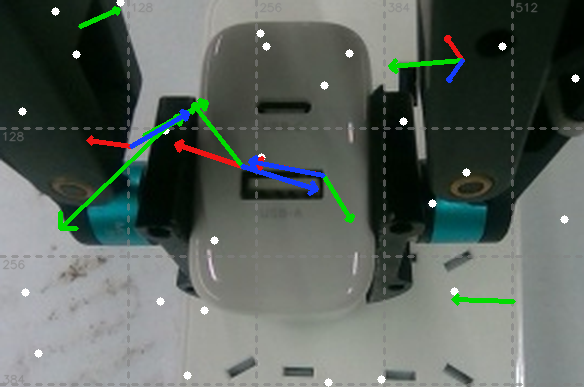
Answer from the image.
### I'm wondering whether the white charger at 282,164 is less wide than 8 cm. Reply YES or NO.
YES

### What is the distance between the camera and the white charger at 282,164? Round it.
9 cm

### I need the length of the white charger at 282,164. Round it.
6 cm

